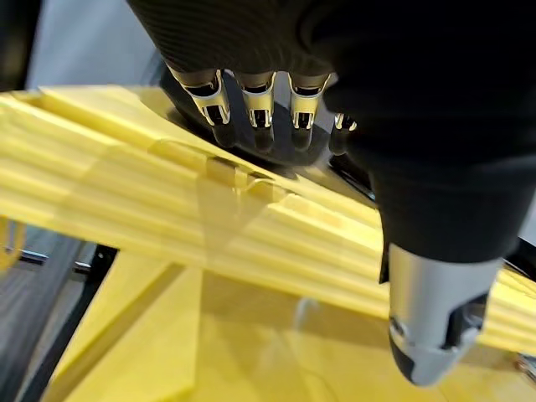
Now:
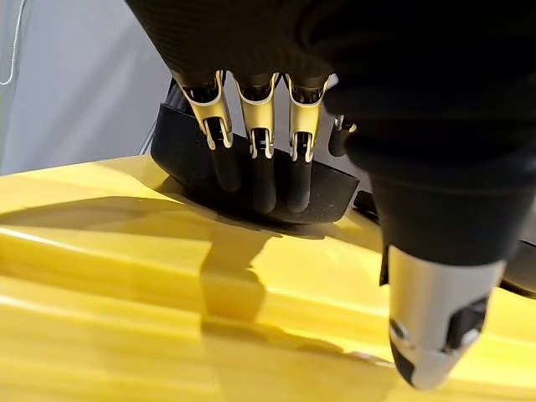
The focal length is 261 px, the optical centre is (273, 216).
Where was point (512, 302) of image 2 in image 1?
hidden
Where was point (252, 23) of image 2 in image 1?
on the gripper
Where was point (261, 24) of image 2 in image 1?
on the gripper
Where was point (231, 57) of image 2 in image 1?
on the gripper
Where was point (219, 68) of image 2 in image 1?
on the gripper
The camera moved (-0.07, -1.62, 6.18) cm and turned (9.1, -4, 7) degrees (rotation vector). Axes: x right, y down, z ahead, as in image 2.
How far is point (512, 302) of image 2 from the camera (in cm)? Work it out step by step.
In image 1: hidden, so can't triangulate
Depth by eye ≈ 19.5 cm
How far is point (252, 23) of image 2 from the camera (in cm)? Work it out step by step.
In image 1: it moves with the camera, so can't triangulate
Depth by eye ≈ 6.2 cm
